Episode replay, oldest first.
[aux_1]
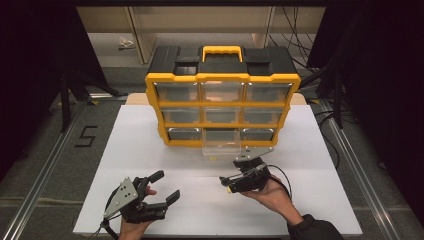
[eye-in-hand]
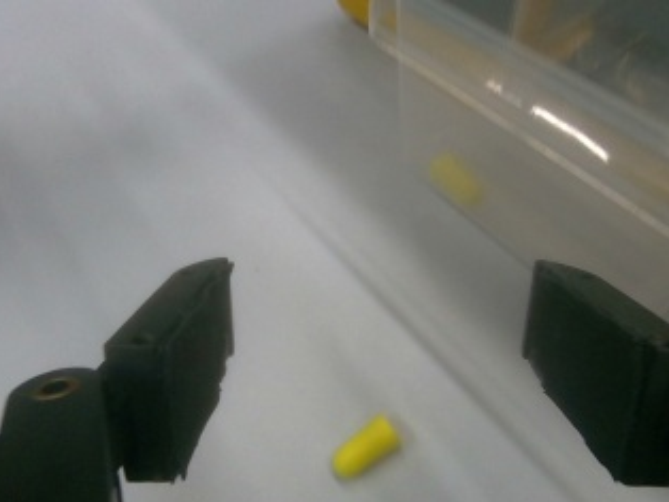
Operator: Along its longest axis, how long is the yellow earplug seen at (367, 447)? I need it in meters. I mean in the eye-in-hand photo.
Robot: 0.025 meters.
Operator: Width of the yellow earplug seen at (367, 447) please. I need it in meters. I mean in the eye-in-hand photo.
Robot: 0.011 meters.
